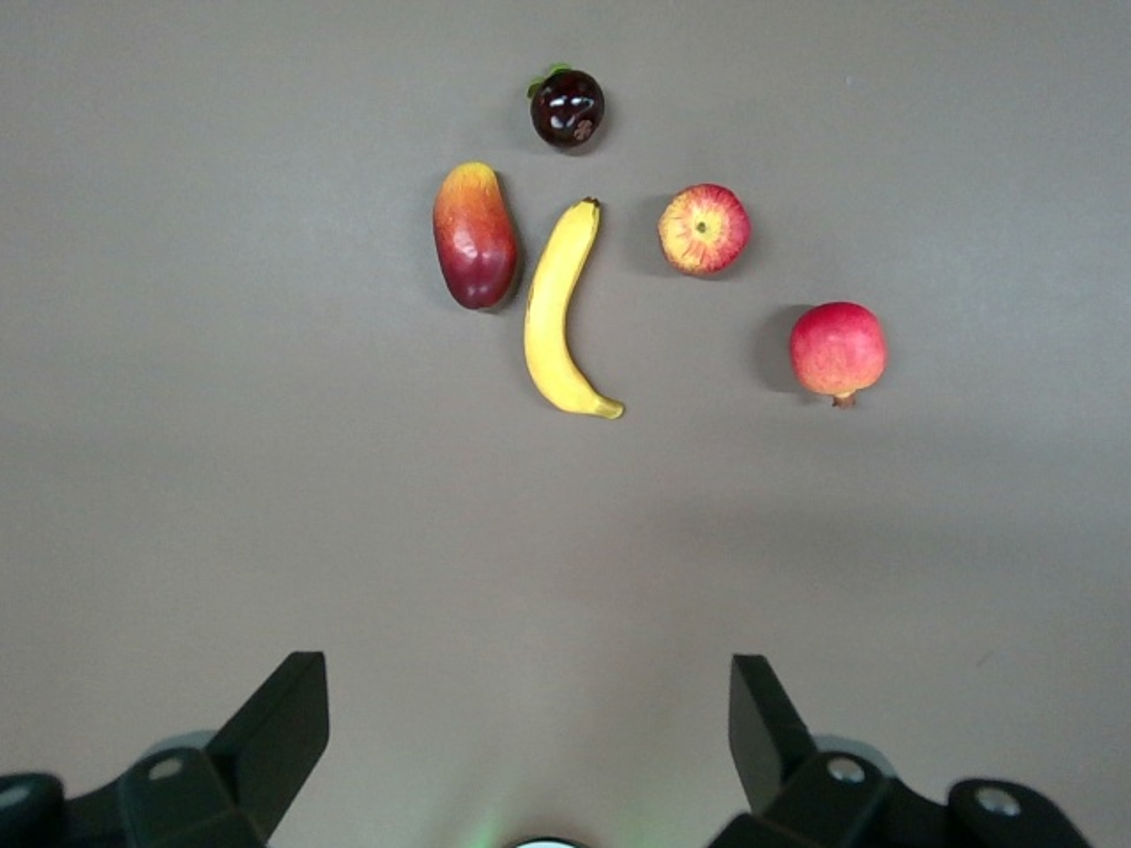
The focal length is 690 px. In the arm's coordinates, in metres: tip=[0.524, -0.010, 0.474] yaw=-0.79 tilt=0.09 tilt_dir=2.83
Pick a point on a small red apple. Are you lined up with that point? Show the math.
Small red apple: at (702, 228)
Going straight down, the gripper lands at: (603, 430)
Offset right in the image ≈ 0.083 m
Offset up in the image ≈ 0.169 m
Image right, in the arm's axes = (cos(yaw), sin(yaw)) = (cos(-0.79), sin(-0.79)) = (0.704, -0.710)
Image up, in the arm's axes = (-sin(yaw), cos(yaw)) = (0.710, 0.704)
Move = offset right × image right + offset up × image up = 0.083 × (0.704, -0.710) + 0.169 × (0.710, 0.704) = (0.178, 0.060) m
Goal = tip + move = (0.524, -0.010) + (0.178, 0.060) = (0.702, 0.050) m
Distance to move = √(0.178² + 0.060²) = 0.188 m
Lined up (within 0.02 m)? 0.188 ≥ 0.02, so no
